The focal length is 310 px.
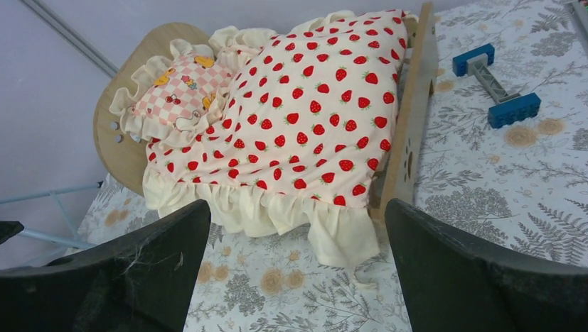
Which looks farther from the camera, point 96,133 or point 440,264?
point 96,133

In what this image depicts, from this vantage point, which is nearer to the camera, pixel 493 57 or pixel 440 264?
pixel 440 264

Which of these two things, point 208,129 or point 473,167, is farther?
point 208,129

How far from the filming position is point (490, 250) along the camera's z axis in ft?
0.269

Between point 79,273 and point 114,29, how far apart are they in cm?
99.6

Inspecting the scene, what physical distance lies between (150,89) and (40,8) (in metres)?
0.548

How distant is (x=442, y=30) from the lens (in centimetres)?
63.2

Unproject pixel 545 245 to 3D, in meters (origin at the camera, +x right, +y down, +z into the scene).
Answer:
(0.309, 0.098, 0.367)

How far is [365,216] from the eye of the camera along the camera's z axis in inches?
13.63

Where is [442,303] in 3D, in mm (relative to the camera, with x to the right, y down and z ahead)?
(44, 41, 89)

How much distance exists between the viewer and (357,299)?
0.428 meters

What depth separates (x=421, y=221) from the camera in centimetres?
10.7

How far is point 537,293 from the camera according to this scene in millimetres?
53

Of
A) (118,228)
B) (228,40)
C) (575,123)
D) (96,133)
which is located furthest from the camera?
(118,228)

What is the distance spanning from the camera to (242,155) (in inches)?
18.77

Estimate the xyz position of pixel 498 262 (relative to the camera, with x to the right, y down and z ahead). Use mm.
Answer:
(47, 22, 70)

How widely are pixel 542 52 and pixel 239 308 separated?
0.660m

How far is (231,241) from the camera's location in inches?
22.59

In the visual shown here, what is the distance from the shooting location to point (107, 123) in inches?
20.94

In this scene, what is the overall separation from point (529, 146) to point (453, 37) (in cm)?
28.8

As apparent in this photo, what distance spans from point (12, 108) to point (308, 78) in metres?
0.777

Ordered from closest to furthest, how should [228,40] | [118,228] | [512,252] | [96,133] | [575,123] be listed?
[512,252] → [575,123] → [96,133] → [228,40] → [118,228]

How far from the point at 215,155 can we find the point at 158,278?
0.397m
